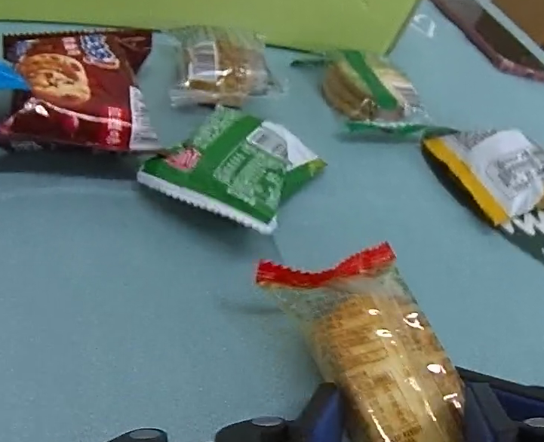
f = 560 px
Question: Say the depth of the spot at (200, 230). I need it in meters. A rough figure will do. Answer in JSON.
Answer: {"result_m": 0.21}

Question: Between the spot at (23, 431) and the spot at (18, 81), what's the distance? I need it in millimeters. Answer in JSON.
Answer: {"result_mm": 125}

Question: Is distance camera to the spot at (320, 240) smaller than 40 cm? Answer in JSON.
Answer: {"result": true}

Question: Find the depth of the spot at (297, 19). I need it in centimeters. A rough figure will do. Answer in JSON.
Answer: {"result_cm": 32}

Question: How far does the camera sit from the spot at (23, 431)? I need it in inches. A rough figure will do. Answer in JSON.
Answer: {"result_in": 5}

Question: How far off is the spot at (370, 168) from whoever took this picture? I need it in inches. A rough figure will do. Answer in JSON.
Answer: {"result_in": 11}

